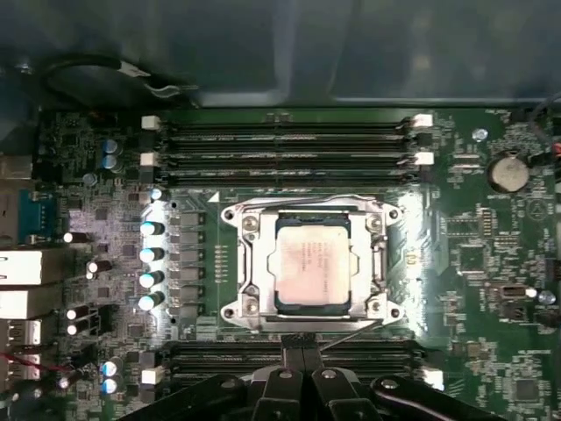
Find which of the cpu near (313, 261) and the spot at (164, 28) lies farther from the camera.
the cpu near (313, 261)

Quick one: the spot at (140, 17) or the spot at (196, 72), which is farther out from the camera?
the spot at (196, 72)

camera-to-spot at (165, 147) minus camera-to-spot at (231, 62)?
1.4 in

So how far away from us is the spot at (387, 396) in this picture?
4.0 in

Checking: how far is the spot at (176, 381) from my camera right now?
7.5 in

The cpu near (313, 261) from the spot at (387, 396), distance?
3.7 in

